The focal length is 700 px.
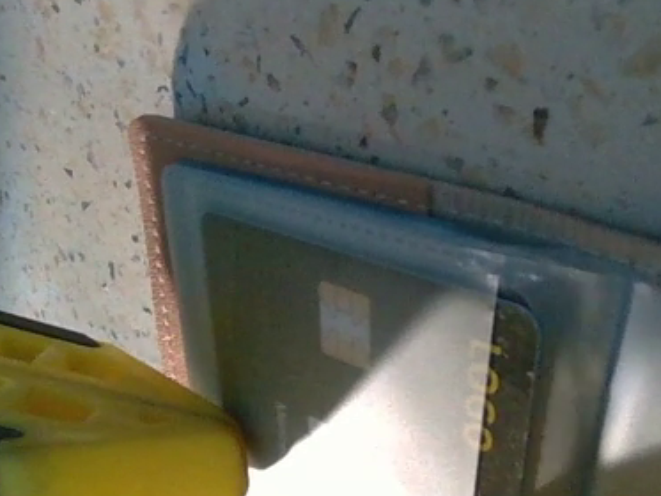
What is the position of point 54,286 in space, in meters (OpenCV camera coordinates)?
(-0.068, 0.010, 0.174)

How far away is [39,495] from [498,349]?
59 mm

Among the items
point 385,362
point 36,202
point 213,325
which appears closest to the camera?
point 385,362

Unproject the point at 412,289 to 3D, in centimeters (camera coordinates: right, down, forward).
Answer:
(1.0, 0.5, 8.3)

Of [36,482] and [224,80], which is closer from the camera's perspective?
[36,482]

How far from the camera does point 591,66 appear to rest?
69 mm

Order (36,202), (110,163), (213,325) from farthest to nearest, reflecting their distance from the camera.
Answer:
(36,202)
(110,163)
(213,325)

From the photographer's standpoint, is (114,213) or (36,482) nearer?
(36,482)

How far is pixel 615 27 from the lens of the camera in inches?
2.60

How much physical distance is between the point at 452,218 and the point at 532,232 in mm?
10

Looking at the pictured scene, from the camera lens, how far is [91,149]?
0.460ft

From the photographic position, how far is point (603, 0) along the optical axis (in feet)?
0.22

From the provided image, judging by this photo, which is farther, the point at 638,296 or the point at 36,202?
the point at 36,202

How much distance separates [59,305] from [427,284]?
0.406 feet

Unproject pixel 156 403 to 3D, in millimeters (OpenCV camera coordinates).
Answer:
(-28, 25, 110)

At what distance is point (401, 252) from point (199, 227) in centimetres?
3.9

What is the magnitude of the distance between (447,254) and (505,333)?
1.1cm

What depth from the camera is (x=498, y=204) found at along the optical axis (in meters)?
0.08

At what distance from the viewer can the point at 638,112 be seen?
6.7 centimetres

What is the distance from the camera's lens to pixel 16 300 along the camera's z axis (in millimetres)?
194

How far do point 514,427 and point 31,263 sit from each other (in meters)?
0.14

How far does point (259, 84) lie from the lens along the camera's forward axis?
0.10 m

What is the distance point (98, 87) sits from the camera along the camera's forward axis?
0.429 feet
